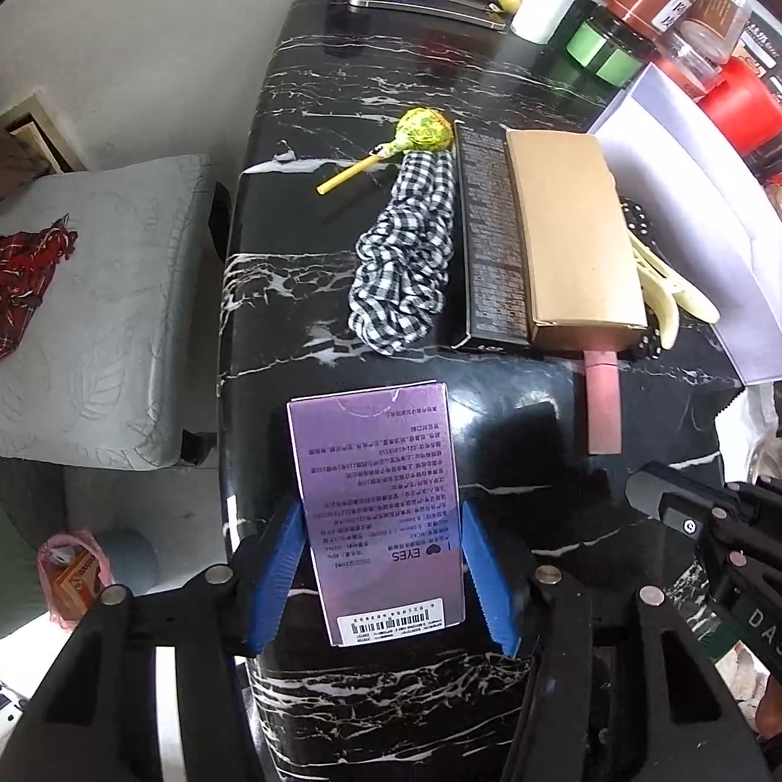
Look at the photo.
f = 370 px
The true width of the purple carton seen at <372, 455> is 1.9 inches.
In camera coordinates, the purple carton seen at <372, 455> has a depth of 4.4 inches.
